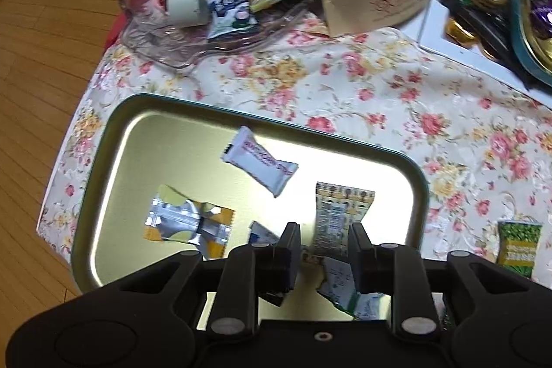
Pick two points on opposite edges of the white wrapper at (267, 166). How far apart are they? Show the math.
Actual span: about 6.2 cm
Opposite edges: (231, 141), (288, 181)
Apparent span = sqrt((288 - 231)^2 + (181 - 141)^2) = 70 px
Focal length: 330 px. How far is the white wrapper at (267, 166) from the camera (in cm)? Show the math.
Depth = focal length * actual span / apparent span = 330 * 6.2 / 70 = 29.2 cm
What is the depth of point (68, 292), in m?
0.51
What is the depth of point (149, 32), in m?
0.28
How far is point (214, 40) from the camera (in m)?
0.28
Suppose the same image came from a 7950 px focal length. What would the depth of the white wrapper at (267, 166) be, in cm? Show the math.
Depth = focal length * actual span / apparent span = 7950 * 6.2 / 70 = 704.1 cm
